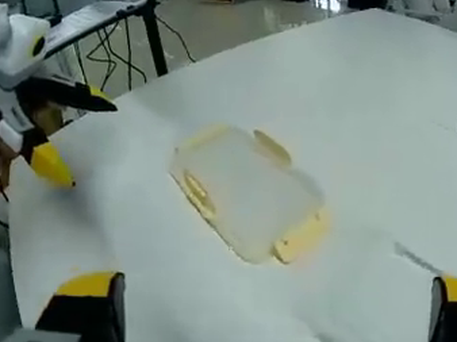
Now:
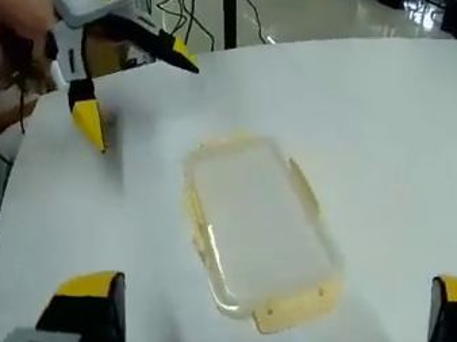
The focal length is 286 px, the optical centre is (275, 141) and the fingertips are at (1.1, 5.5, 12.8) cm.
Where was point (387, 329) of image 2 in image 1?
[380, 226]
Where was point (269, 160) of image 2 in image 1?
[238, 138]
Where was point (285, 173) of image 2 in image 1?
[254, 144]
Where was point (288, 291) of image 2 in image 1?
[292, 225]
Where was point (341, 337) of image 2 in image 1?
[347, 245]
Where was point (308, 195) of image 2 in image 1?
[278, 151]
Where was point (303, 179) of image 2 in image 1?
[270, 140]
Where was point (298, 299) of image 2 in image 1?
[302, 227]
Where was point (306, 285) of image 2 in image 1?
[304, 217]
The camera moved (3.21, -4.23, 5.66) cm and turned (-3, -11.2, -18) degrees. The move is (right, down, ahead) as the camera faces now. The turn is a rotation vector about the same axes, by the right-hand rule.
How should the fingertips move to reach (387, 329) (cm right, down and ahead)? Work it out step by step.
Match in image 1: (380, 226)
Lens distortion: too large to triangulate
Depth ≈ 17.7 cm
Right of the camera ≈ 8.8 cm
Down from the camera ≈ 14.9 cm
From the fingertips = (right, down, depth) − fingertips = (8.8, 14.9, 17.7) − (1.1, 5.5, 12.8) = (7.7, 9.4, 4.9) cm
Between the fingers? no
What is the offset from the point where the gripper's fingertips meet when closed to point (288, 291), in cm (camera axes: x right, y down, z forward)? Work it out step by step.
Match in image 1: (292, 225)
Lens distortion: too large to triangulate
Depth ≈ 19.8 cm
Right of the camera ≈ 1.0 cm
Down from the camera ≈ 11.6 cm
From the fingertips = (right, down, depth) − fingertips = (1.0, 11.6, 19.8) − (1.1, 5.5, 12.8) = (-0.1, 6.1, 7.0) cm
Between the fingers? no
